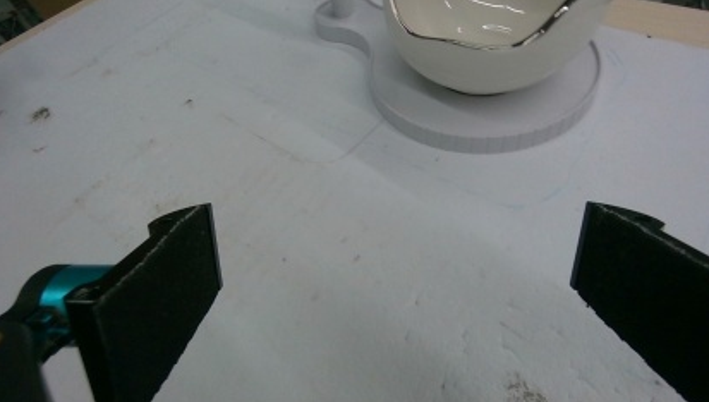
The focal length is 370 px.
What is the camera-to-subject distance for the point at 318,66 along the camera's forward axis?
13.19 inches

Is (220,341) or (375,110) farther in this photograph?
(375,110)

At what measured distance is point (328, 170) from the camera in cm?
26.3

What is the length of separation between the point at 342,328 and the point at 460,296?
65 millimetres

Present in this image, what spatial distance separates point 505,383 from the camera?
17.1cm

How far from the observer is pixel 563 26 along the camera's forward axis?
0.640 feet

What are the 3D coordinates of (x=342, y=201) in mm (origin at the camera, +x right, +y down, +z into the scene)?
(-8, 1, 246)

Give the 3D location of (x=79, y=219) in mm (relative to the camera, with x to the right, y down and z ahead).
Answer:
(-201, 13, 271)

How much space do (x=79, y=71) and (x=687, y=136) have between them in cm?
53.8

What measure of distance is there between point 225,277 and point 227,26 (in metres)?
0.29

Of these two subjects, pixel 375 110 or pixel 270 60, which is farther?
pixel 270 60

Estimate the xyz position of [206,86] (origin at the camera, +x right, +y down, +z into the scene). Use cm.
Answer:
(-13.5, -10.4, 34.0)

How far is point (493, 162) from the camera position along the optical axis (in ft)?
0.81

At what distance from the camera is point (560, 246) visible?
0.20m

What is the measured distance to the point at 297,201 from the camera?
0.25m

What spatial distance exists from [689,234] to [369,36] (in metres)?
0.27

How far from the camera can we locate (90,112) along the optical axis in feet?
1.14

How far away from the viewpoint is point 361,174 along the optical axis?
25.7 cm

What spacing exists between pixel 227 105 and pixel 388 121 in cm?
14.3

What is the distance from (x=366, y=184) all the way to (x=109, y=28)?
0.41 metres

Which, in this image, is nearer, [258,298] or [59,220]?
[258,298]

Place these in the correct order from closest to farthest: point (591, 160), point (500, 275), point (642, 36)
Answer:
point (500, 275)
point (591, 160)
point (642, 36)

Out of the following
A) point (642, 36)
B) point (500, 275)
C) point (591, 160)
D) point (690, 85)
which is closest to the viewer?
point (500, 275)
